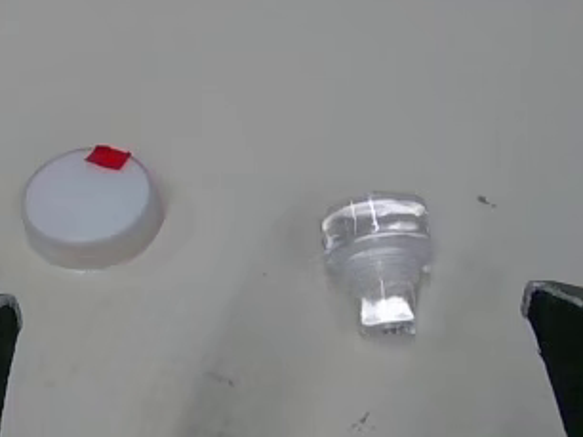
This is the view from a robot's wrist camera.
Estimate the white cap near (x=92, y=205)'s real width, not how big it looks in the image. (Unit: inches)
The white cap near (x=92, y=205): about 1.5 inches.
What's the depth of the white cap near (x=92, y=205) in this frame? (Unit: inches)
I'd say 8.2 inches.
